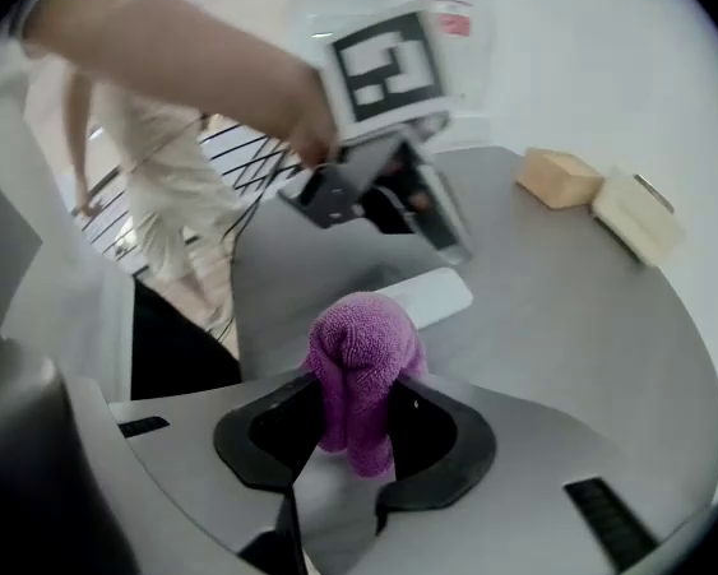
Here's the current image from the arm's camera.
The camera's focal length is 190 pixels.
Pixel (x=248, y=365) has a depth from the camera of 0.17 m.
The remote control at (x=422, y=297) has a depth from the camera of 0.19 m.
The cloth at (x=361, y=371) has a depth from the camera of 0.09 m.
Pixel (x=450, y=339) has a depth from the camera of 0.17 m.
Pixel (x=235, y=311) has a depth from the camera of 0.21 m.
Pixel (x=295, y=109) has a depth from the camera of 0.08 m.
